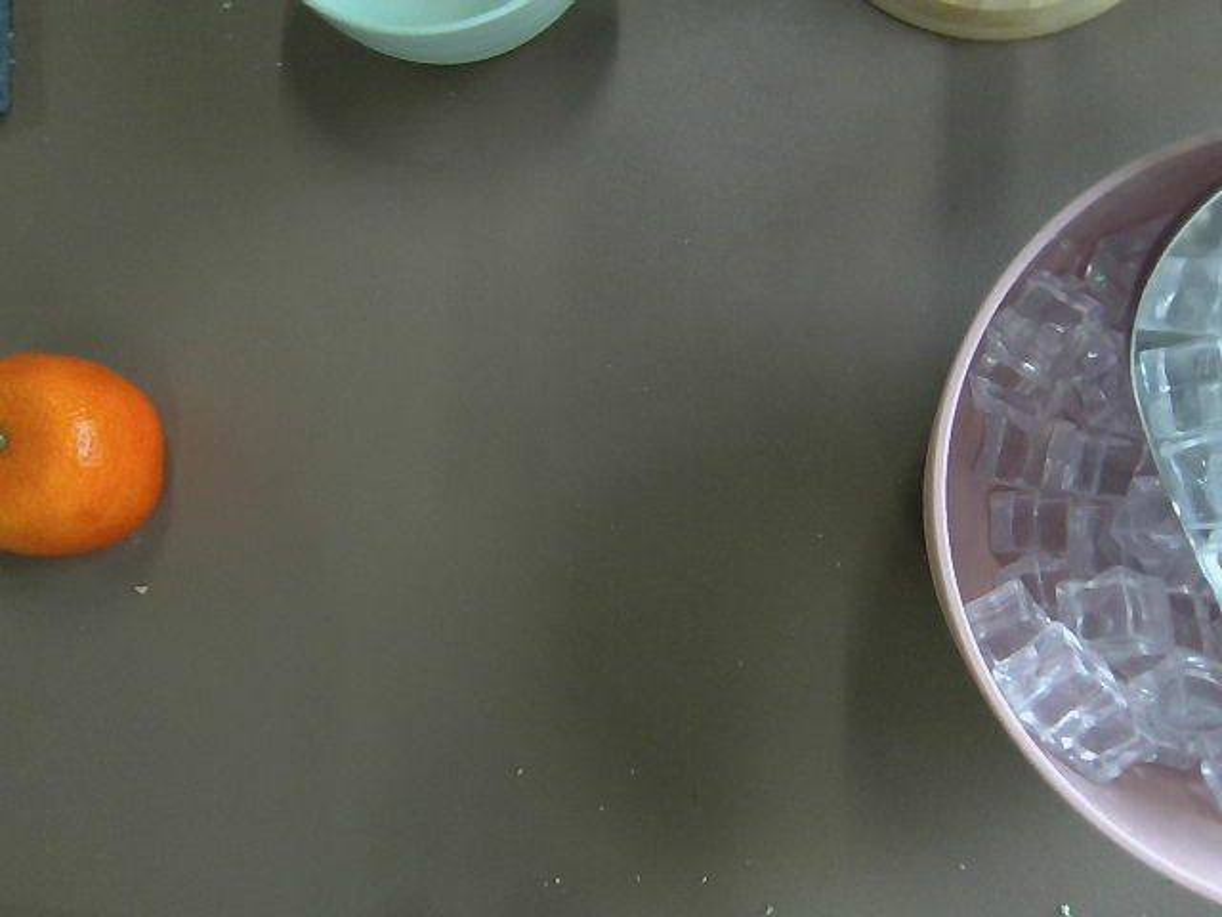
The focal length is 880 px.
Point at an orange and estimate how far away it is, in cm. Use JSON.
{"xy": [83, 440], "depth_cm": 30.4}
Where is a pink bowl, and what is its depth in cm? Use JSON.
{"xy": [1156, 812], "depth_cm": 24.9}
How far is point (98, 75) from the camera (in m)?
0.368
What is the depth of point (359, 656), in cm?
33.1
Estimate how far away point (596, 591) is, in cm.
32.7
